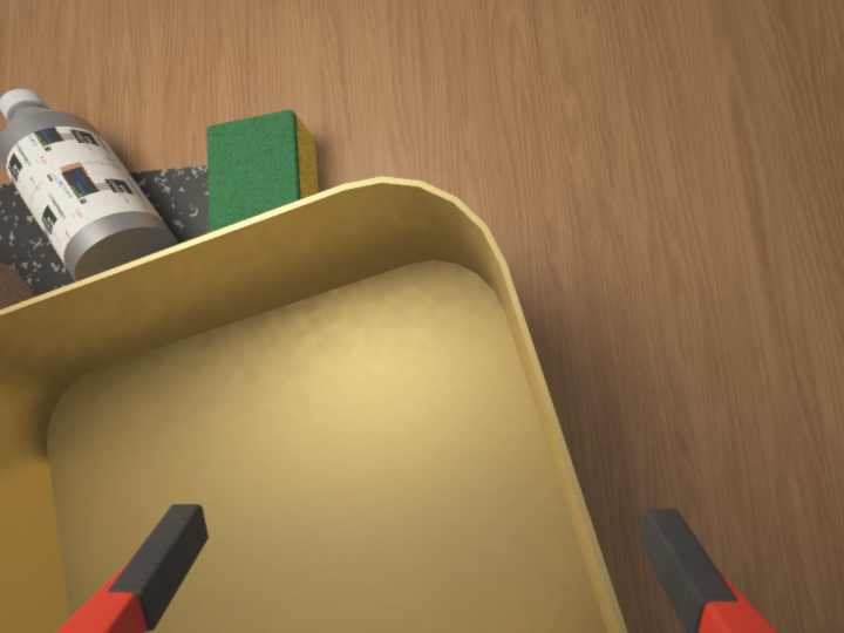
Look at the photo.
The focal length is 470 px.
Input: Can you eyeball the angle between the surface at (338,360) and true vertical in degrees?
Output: 90
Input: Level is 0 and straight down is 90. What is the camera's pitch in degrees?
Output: 77
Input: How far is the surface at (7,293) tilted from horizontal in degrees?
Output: 81
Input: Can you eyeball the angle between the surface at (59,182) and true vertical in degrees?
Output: 76
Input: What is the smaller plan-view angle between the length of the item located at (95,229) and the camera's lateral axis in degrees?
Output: 50
